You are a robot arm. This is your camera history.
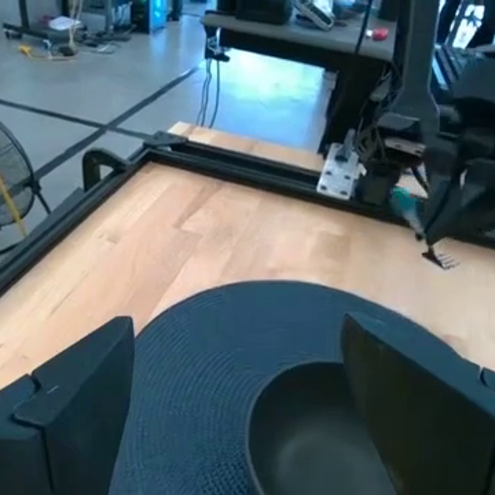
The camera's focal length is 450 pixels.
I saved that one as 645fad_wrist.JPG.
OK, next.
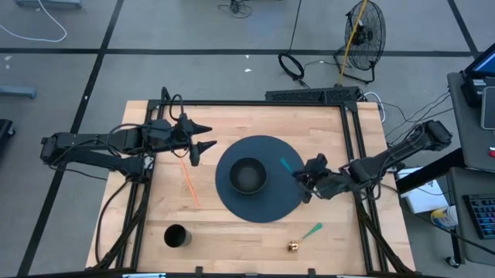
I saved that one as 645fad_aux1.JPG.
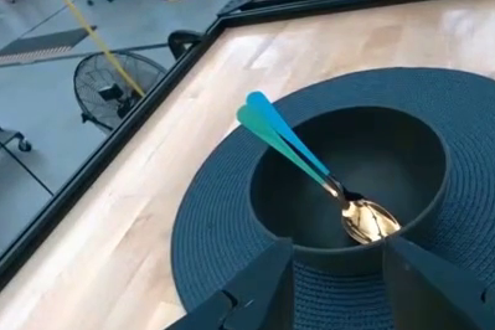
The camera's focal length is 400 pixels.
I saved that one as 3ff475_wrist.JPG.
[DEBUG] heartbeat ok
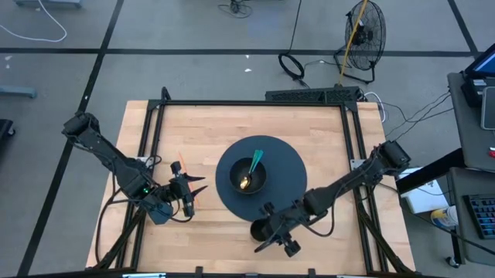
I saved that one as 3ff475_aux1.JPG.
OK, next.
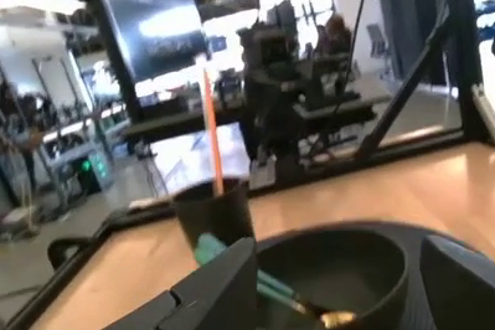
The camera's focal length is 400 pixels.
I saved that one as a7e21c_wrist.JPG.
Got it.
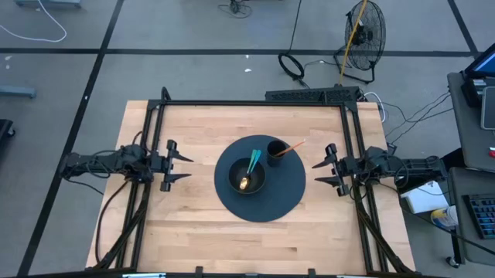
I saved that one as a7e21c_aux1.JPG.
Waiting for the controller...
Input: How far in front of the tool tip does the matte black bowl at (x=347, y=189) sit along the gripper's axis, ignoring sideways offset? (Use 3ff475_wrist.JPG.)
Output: Looks like 22.9 cm.
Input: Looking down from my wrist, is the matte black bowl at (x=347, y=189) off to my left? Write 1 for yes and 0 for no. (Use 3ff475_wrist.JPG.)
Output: 0
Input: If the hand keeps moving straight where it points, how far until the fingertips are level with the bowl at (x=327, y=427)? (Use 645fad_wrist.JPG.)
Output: About 18.9 cm, forward only.
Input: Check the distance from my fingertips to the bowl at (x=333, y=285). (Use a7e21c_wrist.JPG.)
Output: Looks like 27.9 cm.
